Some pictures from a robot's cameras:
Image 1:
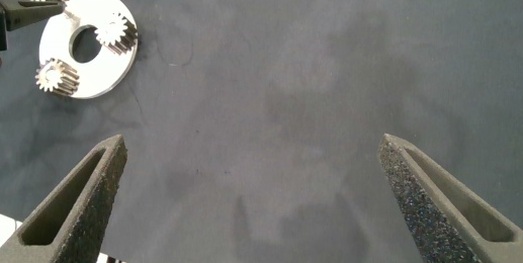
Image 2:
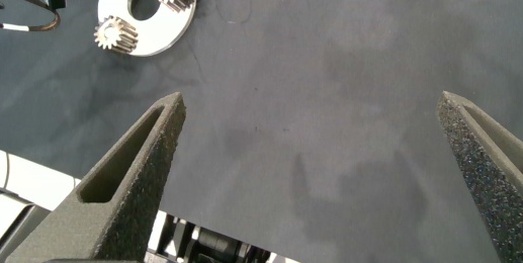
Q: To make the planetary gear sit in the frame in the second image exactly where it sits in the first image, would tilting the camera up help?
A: yes
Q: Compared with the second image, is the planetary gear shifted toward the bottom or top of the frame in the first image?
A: bottom
